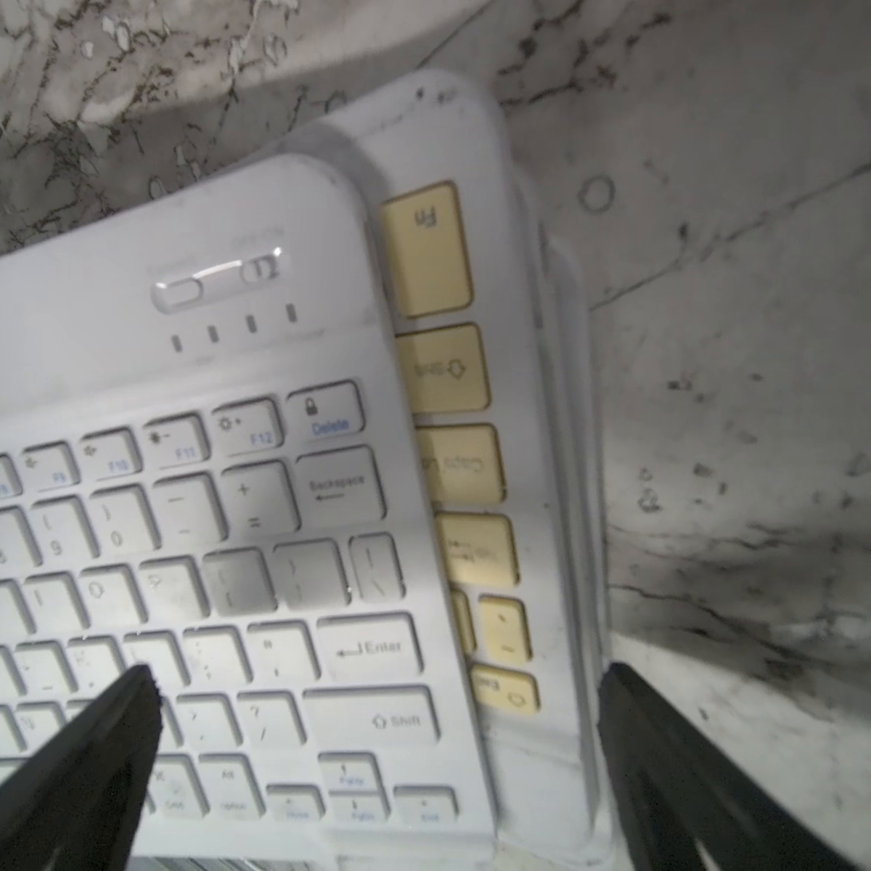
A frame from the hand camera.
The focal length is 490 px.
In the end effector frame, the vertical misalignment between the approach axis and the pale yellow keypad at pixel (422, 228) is 7.9 centimeters up.
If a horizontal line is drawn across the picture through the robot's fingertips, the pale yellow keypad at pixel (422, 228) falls above it.
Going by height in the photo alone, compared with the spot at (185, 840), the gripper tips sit higher.
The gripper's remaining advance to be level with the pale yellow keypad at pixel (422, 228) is 2.0 centimeters.
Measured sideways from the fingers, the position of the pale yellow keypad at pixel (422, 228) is 0.6 centimeters to the right.
